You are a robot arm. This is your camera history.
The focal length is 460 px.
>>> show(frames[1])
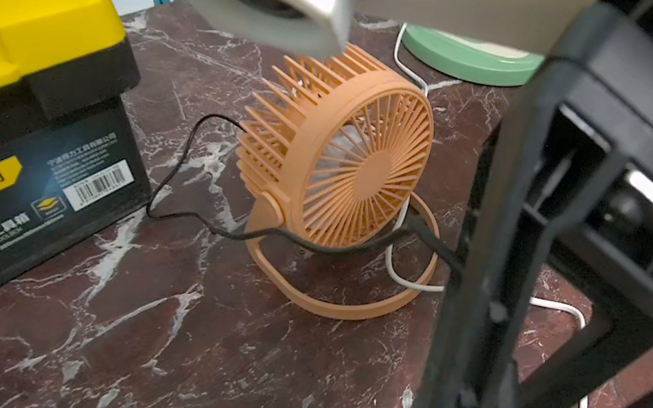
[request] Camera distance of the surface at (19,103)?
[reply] 32 centimeters.
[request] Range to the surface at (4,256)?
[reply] 36 centimeters.
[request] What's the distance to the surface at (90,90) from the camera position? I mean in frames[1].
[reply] 33 centimeters.
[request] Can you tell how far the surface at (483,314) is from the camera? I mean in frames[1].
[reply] 6 centimeters.
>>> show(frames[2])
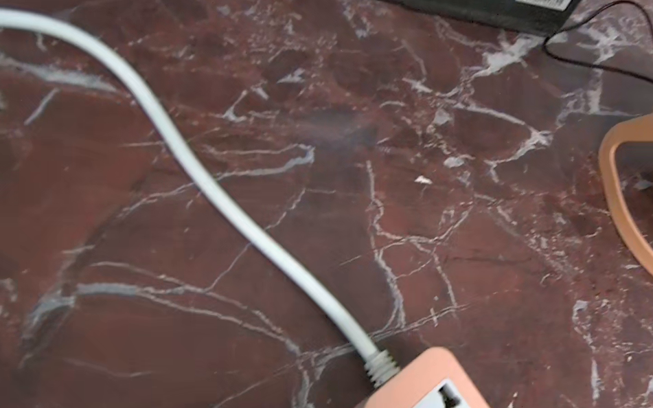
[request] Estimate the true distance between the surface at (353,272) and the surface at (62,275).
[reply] 12 centimeters.
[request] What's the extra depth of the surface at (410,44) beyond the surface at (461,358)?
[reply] 9 centimeters.
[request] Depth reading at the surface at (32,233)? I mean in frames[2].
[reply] 24 centimeters.
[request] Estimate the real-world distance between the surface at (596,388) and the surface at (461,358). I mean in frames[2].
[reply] 9 centimeters.
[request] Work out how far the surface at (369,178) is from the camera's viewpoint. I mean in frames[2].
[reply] 27 centimeters.
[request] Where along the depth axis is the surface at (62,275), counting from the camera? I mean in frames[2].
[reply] 23 centimeters.
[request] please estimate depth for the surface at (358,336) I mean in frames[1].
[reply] 33 centimeters.
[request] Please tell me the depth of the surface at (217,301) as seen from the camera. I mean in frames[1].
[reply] 36 centimeters.
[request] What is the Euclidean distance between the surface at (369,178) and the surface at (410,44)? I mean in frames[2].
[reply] 11 centimeters.
